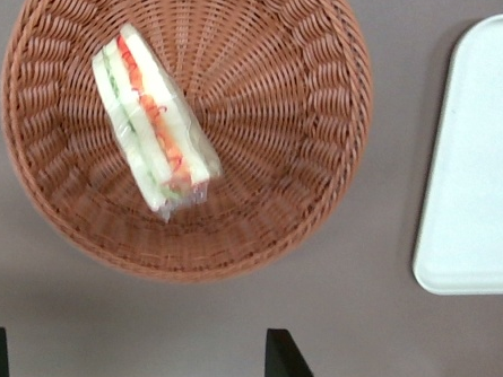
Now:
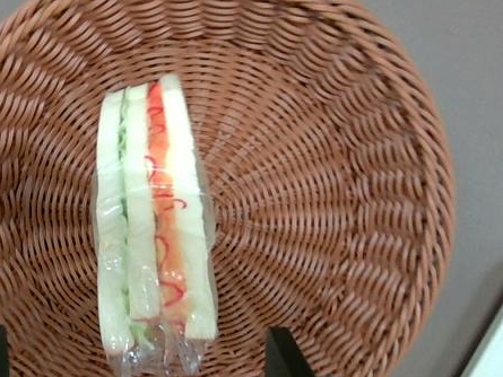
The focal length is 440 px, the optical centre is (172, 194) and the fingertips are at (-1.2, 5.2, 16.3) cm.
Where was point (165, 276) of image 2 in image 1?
[169, 154]
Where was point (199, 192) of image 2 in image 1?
[172, 96]
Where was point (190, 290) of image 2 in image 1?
[184, 156]
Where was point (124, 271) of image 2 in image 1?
[145, 162]
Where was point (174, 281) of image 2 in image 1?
[176, 155]
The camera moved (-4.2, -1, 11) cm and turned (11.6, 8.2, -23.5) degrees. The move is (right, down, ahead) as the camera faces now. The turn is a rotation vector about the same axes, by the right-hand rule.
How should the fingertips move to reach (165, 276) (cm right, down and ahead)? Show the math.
Match in image 1: (169, 154)
Lens distortion: small
Without the rotation = (169, 154) rotated by (-11.6, -8.2, 23.5) degrees = (105, 230)
Shift in x = 105 - 165 = -60 px
Pixels from centre = 105 - 172 = -67 px
Depth = (focal length · move right - pixels from centre · move ahead) / shift = (440 · (-4.2) - (-67) · 11) / (-60) = (-1848 - (-737)) / (-60) = -1111 / (-60) = 18.5 cm
Right of the camera = (x - centre x) · depth / focal length = (165 - 172) · 18.5 / 440 = -0.3 cm
Down from the camera = (y - centre y) · depth / focal length = (276 - 194) · 18.5 / 440 = 3.4 cm
Offset = (right, down, depth) - fingertips = (-0.3, 3.4, 18.5) - (-1.2, 5.2, 16.3) = (0.9, -1.8, 2.2) cm
If I closed now, would that point be between the fingertips? no
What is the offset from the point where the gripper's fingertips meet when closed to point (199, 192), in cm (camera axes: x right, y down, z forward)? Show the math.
Match in image 1: (172, 96)
Lens distortion: small
Without the rotation = (172, 96) rotated by (-11.6, -8.2, 23.5) degrees = (132, 179)
Shift in x = 132 - 199 = -67 px
Pixels from centre = 132 - 172 = -40 px
Depth = (focal length · move right - pixels from centre · move ahead) / shift = (440 · (-4.2) - (-40) · 11) / (-67) = (-1848 - (-440)) / (-67) = -1408 / (-67) = 21.0 cm
Right of the camera = (x - centre x) · depth / focal length = (199 - 172) · 21.0 / 440 = 1.3 cm
Down from the camera = (y - centre y) · depth / focal length = (192 - 194) · 21.0 / 440 = -0.1 cm
Offset = (right, down, depth) - fingertips = (1.3, -0.1, 21.0) - (-1.2, 5.2, 16.3) = (2.5, -5.3, 4.7) cm
If I closed now, would that point be between the fingertips? no
